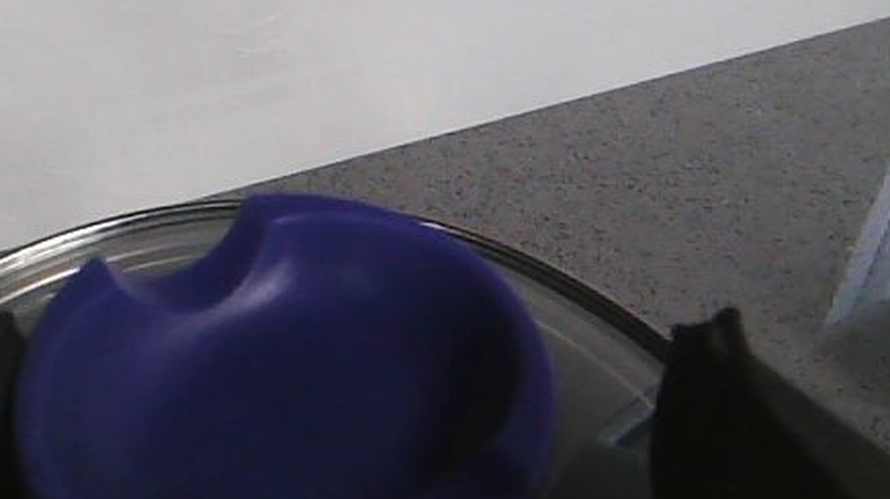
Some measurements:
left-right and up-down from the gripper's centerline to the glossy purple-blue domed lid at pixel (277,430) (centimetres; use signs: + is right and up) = -0.9, -0.7
